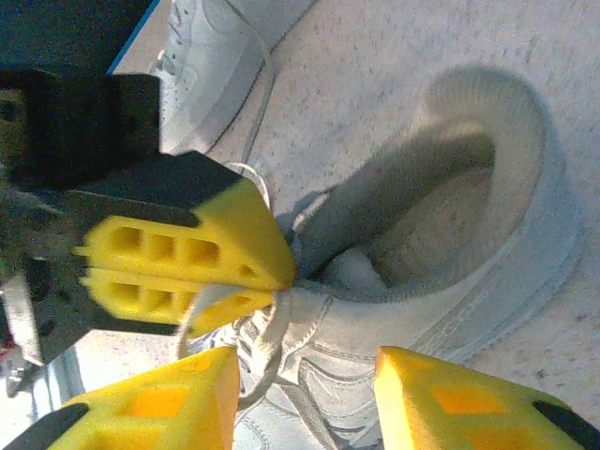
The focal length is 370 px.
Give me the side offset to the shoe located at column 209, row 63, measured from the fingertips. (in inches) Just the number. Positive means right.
-3.4
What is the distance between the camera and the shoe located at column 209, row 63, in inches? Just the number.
13.2
